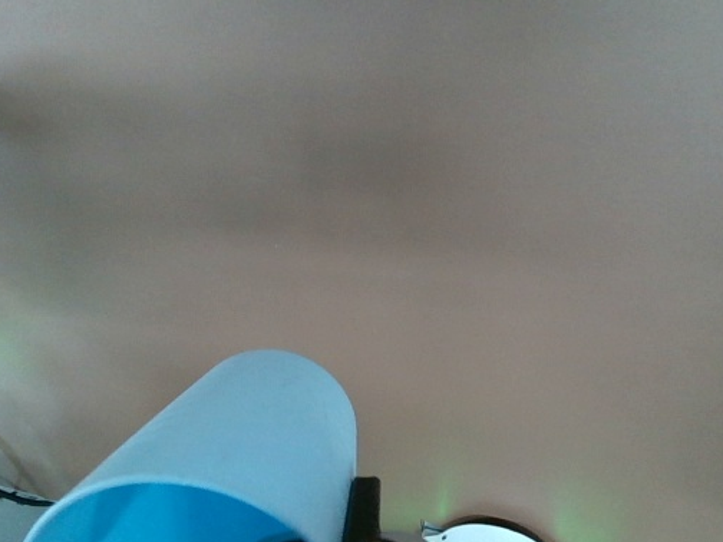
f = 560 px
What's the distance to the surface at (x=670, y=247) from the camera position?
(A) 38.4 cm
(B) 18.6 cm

A

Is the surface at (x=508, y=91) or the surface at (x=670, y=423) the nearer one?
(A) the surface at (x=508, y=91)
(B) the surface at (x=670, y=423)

A

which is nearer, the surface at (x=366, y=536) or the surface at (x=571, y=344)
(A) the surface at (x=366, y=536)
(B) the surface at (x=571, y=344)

A

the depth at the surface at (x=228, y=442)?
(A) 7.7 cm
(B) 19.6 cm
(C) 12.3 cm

C

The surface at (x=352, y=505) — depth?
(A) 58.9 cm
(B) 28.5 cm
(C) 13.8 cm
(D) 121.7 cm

C

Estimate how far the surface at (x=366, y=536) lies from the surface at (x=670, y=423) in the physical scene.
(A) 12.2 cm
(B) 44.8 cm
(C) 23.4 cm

B

